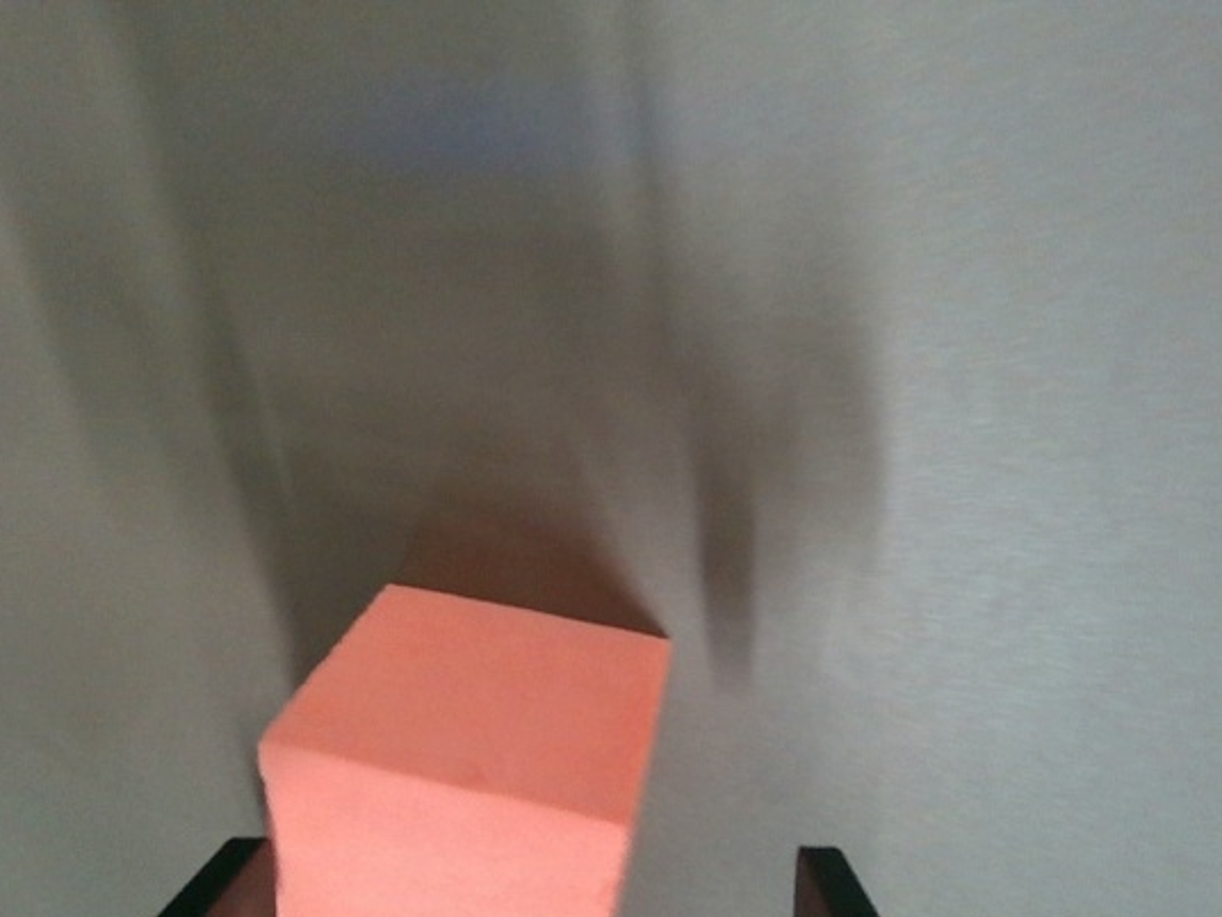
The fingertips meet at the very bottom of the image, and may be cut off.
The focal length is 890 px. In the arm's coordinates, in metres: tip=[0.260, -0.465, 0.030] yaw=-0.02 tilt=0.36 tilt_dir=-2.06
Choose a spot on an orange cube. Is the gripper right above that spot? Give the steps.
Orange cube: at (461, 833)
Going straight down, the gripper lands at: (537, 891)
Error right in the picture: about -0.006 m
Error up in the picture: about 0.029 m
Picture right, in the arm's axes = (cos(yaw), sin(yaw)) = (cos(-0.02), sin(-0.02)) = (1.000, -0.020)
Picture up, in the arm's axes = (-sin(yaw), cos(yaw)) = (0.020, 1.000)
Move = error right * picture right + error up * picture up = -0.006 * (1.000, -0.020) + 0.029 * (0.020, 1.000) = (-0.005, 0.029) m
New position = tip + move = (0.260, -0.465) + (-0.005, 0.029) = (0.255, -0.436) m
Distance to move = sqrt((-0.005)^2 + 0.029^2) = 0.029 m
Lined up (within 0.02 m)? 0.029 >= 0.02, so no
